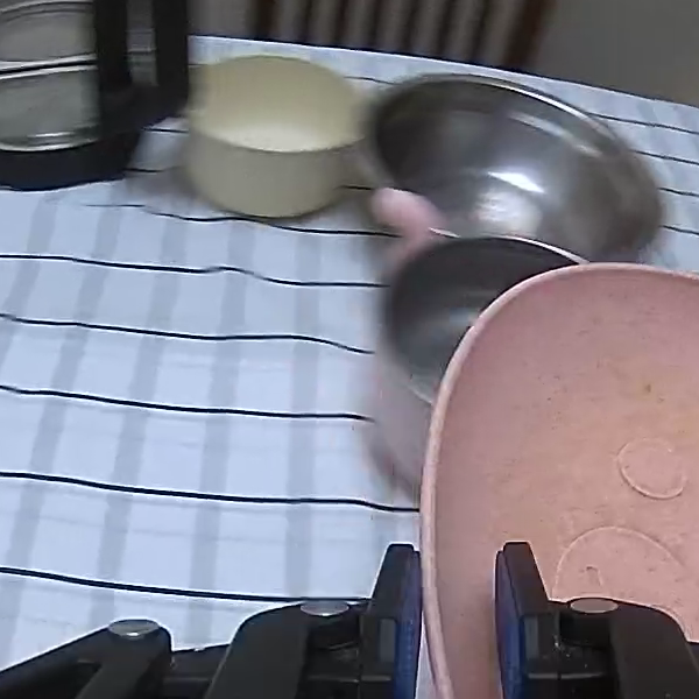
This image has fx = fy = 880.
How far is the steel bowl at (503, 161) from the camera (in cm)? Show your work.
Real span ≈ 17.8 cm
Edge pixels: (366, 137), (658, 191)
Span in the image = √((658 − 366)² + (191 − 137)²) = 297 px
Depth = focal length × real span ÷ span in the image = 880 × 17.8 ÷ 297 = 52.7 cm
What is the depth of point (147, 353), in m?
0.40
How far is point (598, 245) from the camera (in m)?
0.52
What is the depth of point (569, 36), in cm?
133.9
